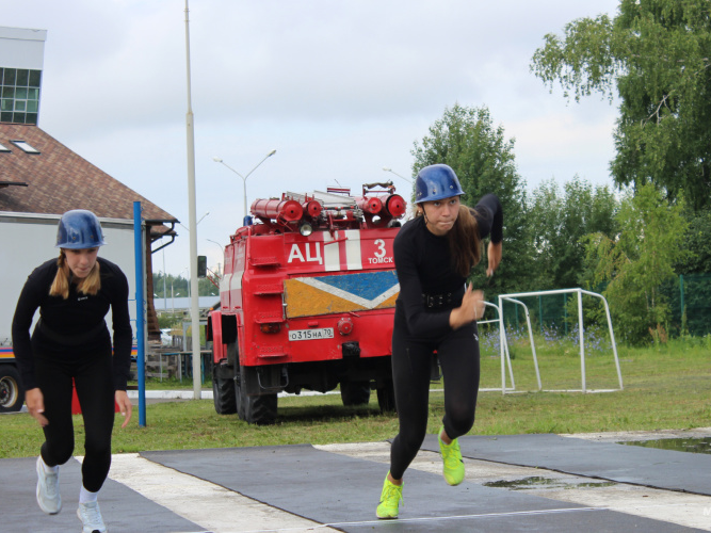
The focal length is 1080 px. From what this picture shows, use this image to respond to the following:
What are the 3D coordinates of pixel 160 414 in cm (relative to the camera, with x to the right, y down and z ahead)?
(-340, 257, 1881)

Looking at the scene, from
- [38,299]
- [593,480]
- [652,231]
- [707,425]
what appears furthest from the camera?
[652,231]

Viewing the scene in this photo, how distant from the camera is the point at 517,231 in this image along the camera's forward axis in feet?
175

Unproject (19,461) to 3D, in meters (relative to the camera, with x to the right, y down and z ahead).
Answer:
(-3.17, 1.84, 10.22)

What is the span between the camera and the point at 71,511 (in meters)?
7.13

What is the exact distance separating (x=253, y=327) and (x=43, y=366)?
8270 millimetres

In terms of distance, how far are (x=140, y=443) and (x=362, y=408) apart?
19.0ft

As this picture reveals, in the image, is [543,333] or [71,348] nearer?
[71,348]

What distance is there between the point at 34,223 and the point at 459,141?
116 feet

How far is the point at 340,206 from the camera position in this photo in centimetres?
1539

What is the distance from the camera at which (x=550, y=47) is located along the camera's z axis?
144 feet

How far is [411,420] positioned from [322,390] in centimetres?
945

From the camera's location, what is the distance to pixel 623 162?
44.9 meters

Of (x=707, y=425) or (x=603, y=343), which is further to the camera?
(x=603, y=343)

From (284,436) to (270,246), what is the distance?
2892 mm

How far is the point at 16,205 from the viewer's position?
36.2 metres

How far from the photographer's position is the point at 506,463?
29.3 feet

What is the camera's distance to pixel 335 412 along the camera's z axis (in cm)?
1746

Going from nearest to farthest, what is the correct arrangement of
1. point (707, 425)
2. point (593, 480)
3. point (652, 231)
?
1. point (593, 480)
2. point (707, 425)
3. point (652, 231)

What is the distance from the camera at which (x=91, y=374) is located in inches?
246

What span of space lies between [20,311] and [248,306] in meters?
8.42

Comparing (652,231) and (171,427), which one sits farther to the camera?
(652,231)

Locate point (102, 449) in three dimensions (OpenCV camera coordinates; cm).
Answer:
(-143, 104, 612)
